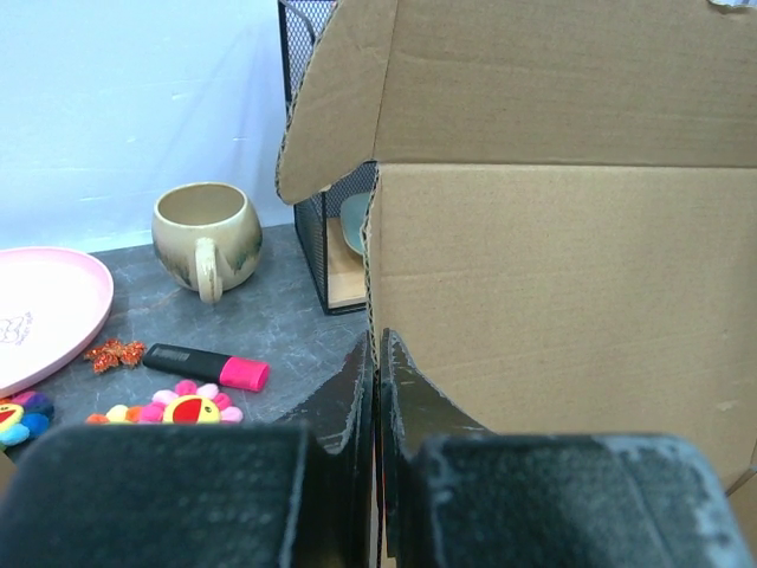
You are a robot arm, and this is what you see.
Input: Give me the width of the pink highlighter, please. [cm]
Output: Approx. 2.4 centimeters
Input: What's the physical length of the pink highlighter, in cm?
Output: Approx. 10.7 centimeters
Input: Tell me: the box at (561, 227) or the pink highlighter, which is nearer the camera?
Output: The box
